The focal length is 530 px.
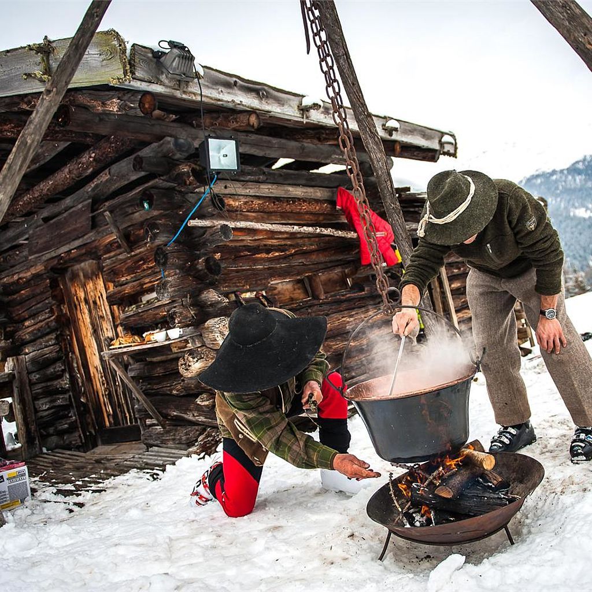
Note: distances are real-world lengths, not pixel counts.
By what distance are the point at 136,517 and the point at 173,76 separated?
11.1 ft

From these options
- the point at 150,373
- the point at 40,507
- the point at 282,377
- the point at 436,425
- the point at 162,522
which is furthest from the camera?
the point at 150,373

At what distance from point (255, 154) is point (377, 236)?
5.58 ft

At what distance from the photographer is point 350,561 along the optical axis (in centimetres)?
248

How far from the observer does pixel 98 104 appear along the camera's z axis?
4.20 metres

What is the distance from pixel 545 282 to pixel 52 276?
244 inches

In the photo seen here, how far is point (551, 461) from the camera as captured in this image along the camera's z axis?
10.2 feet

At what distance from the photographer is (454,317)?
827 centimetres

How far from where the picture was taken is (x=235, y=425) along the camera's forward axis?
3389mm

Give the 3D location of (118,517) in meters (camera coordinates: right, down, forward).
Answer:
(-1.29, 1.61, 3.85)

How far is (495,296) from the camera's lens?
336 cm

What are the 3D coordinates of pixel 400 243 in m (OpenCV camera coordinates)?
(0.89, -0.44, 4.51)

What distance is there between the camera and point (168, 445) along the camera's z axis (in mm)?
5750

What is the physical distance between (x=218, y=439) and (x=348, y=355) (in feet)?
6.81

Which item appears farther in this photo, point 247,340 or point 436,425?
point 247,340

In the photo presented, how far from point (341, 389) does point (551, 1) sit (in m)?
2.16

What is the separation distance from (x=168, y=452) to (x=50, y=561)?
2.49m

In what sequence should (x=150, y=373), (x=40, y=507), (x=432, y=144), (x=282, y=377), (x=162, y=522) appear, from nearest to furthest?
(x=282, y=377), (x=162, y=522), (x=40, y=507), (x=150, y=373), (x=432, y=144)

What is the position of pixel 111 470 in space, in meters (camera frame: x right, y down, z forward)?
(-1.88, 1.78, 5.42)

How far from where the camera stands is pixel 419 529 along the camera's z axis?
7.34ft

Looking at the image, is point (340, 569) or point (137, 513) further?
point (137, 513)

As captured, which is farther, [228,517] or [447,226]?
[228,517]

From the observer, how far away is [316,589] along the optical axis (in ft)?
7.45
